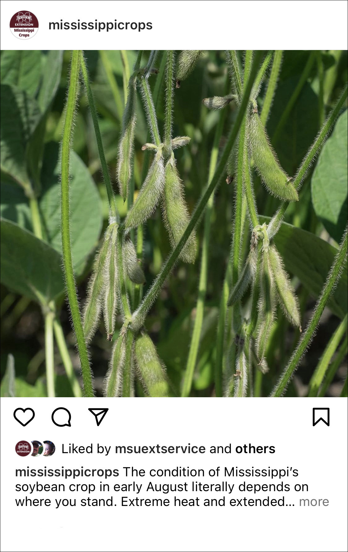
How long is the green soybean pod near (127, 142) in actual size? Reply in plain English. close to 50 mm
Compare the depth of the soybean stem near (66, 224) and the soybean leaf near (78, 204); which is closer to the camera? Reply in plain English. It looks like the soybean stem is nearer.
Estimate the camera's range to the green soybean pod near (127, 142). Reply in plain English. Its depth is about 316 mm.
